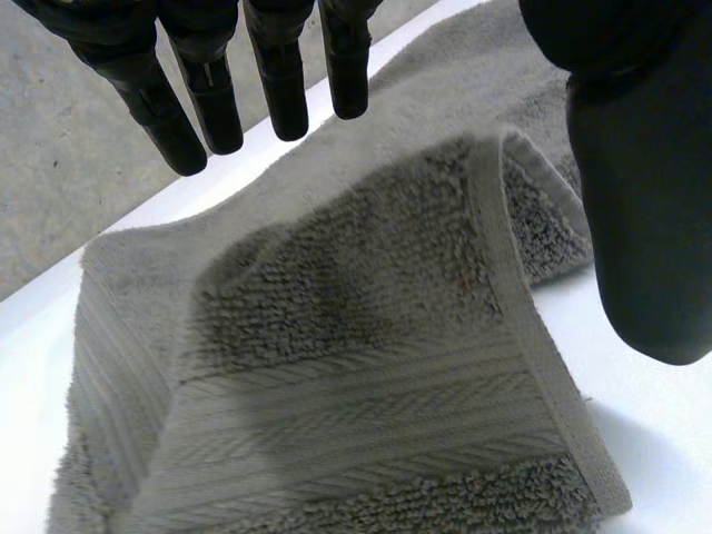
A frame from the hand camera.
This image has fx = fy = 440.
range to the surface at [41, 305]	45.3 centimeters.
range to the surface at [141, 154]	60.2 centimeters.
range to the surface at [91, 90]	55.1 centimeters.
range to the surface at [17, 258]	55.9 centimeters.
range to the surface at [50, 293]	47.7 centimeters.
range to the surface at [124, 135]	58.4 centimeters.
